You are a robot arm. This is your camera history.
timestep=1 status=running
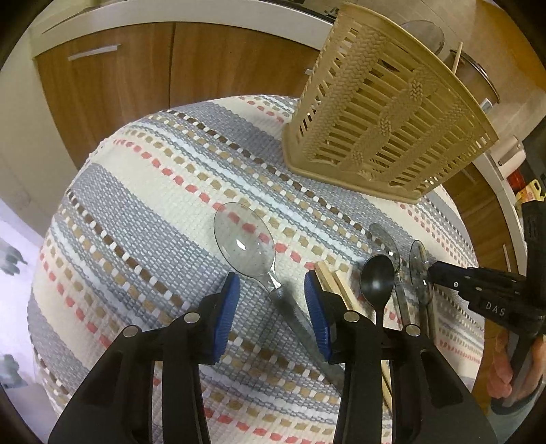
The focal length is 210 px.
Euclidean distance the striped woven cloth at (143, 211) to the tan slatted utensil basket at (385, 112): 0.180 metres
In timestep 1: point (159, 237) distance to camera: 0.125 metres
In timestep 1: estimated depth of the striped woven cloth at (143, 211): 0.128 metres
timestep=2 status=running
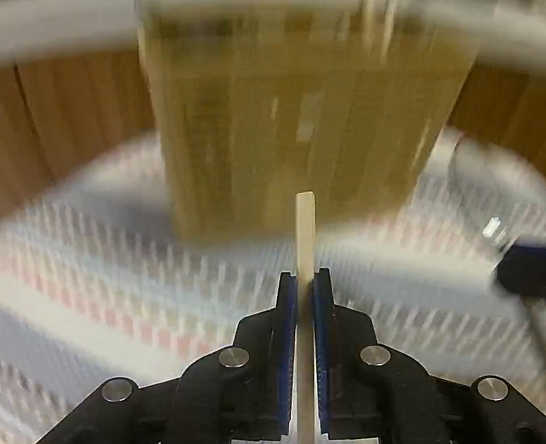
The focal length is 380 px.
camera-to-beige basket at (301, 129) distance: 0.194 metres
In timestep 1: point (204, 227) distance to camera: 0.137 metres
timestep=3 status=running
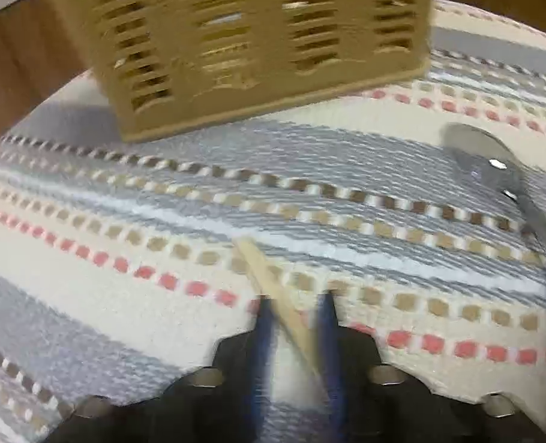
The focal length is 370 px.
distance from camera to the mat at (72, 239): 0.164 metres
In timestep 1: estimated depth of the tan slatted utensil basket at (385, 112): 0.111 metres
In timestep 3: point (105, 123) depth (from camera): 0.208 metres
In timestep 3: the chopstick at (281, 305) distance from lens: 0.133 metres
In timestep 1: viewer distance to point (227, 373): 0.103 metres
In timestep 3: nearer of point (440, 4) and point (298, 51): Point (298, 51)
